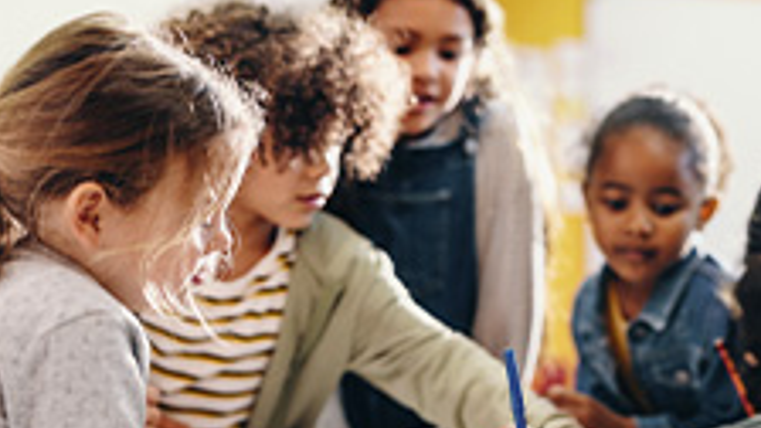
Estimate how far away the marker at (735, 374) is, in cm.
261.1
